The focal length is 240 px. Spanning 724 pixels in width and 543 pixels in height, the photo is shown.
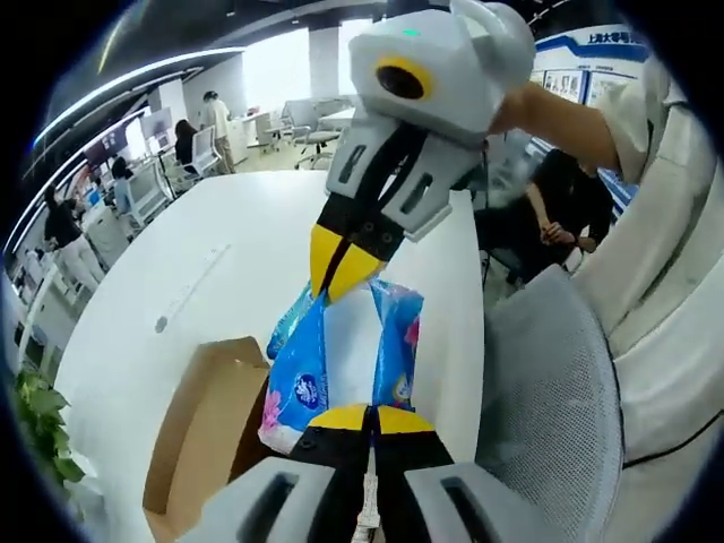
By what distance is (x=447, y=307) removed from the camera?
39.0 centimetres

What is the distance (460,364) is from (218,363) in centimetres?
35.4

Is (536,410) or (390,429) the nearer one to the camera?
(390,429)

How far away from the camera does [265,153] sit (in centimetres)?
319.9

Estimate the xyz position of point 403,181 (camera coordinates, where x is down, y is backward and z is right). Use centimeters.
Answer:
(-6.3, -12.1, 1.7)

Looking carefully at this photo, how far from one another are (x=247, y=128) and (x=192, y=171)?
1.750 meters

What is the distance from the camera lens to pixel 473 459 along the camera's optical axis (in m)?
0.235

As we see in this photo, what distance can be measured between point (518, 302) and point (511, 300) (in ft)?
0.054

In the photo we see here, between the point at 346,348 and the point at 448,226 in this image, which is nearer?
the point at 346,348

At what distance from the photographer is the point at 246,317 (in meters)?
0.369

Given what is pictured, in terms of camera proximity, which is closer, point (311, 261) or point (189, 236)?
point (311, 261)

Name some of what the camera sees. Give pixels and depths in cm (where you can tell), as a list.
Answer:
- box [204,430]: 20.8 cm
- grey mesh chair [554,407]

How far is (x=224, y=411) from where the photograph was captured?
213mm

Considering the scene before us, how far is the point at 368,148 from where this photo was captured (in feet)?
0.393

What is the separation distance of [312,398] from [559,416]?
0.279 m

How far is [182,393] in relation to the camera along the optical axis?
0.774 ft

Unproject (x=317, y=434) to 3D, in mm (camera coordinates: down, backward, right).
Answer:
(52, -76, -21)

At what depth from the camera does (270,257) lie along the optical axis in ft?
1.517
